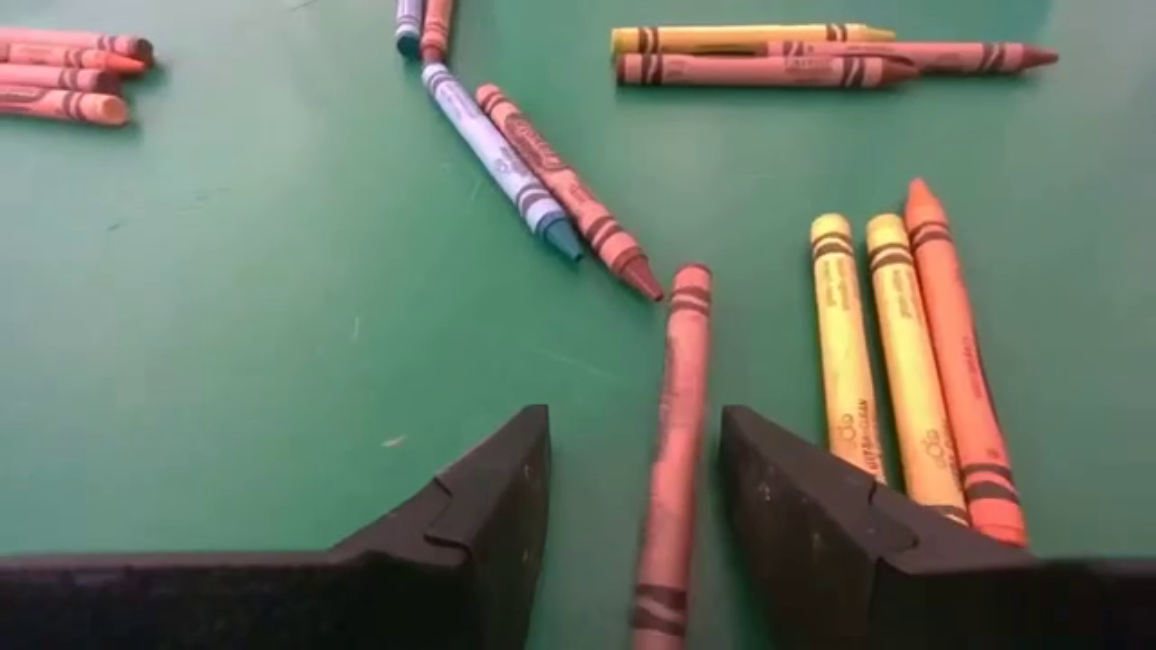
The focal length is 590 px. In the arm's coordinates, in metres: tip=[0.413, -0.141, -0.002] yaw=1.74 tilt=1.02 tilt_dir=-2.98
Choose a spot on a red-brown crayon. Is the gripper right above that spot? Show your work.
Red-brown crayon: at (672, 443)
Spot straight below the gripper: (636, 438)
Offset right in the picture ≈ 0.006 m
Offset up in the picture ≈ -0.002 m
Picture right, in the arm's axes = (cos(yaw), sin(yaw)) = (cos(1.74), sin(1.74)) = (-0.168, 0.986)
Picture up, in the arm's axes = (-sin(yaw), cos(yaw)) = (-0.986, -0.168)
Move = offset right × picture right + offset up × picture up = 0.006 × (-0.168, 0.986) + (-0.002) × (-0.986, -0.168) = (0.001, 0.006) m
New position = tip + move = (0.413, -0.141) + (0.001, 0.006) = (0.414, -0.135) m
Distance to move = √(0.001² + 0.006²) = 0.006 m
Lined up (within 0.02 m)? 0.006 < 0.02, so yes
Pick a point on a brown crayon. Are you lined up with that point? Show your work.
Brown crayon: at (571, 194)
Spot straight below the gripper: (636, 438)
Offset right in the picture ≈ -0.014 m
Offset up in the picture ≈ 0.063 m
Picture right, in the arm's axes = (cos(yaw), sin(yaw)) = (cos(1.74), sin(1.74)) = (-0.168, 0.986)
Picture up, in the arm's axes = (-sin(yaw), cos(yaw)) = (-0.986, -0.168)
Move = offset right × picture right + offset up × picture up = -0.014 × (-0.168, 0.986) + 0.063 × (-0.986, -0.168) = (-0.060, -0.024) m
New position = tip + move = (0.413, -0.141) + (-0.060, -0.024) = (0.353, -0.165) m
Distance to move = √((-0.060)² + (-0.024)²) = 0.065 m
Lined up (within 0.02 m)? 0.065 ≥ 0.02, so no
